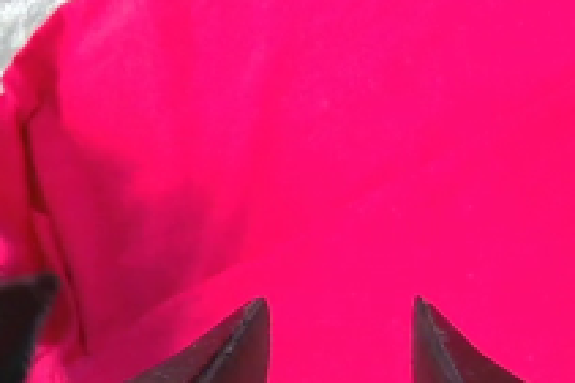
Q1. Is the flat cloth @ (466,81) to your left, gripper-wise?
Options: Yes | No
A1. No

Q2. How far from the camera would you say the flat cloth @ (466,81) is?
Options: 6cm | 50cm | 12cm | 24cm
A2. 24cm

